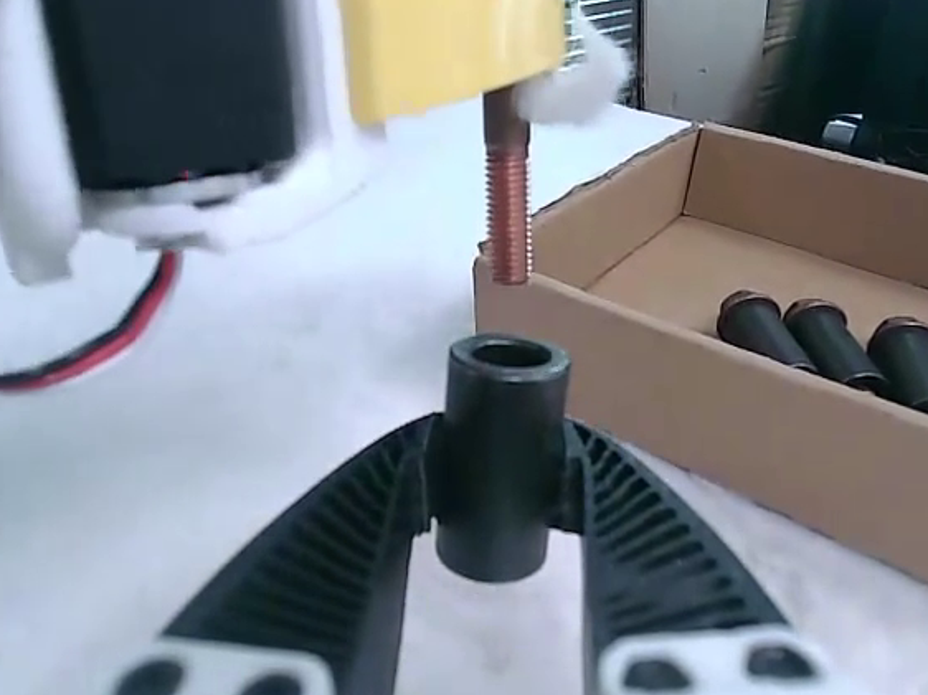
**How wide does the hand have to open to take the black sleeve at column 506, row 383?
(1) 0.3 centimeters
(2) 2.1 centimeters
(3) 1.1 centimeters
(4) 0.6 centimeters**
2

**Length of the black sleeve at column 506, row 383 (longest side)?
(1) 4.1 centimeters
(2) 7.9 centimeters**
1

